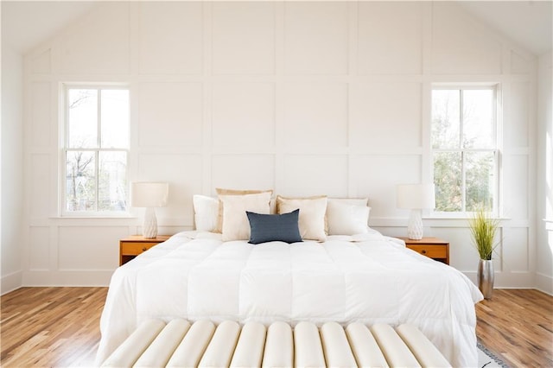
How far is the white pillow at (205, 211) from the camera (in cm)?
384.0
